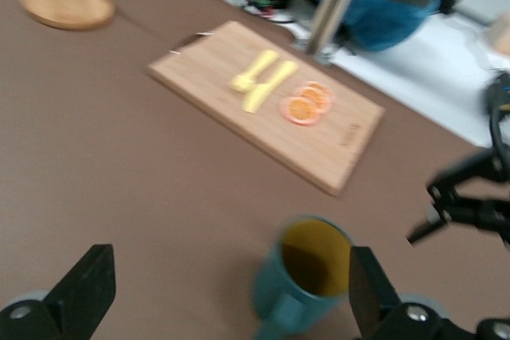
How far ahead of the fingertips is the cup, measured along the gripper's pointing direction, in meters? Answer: 0.160 m
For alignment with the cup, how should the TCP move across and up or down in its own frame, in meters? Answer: right: 0.039 m / down: 0.095 m
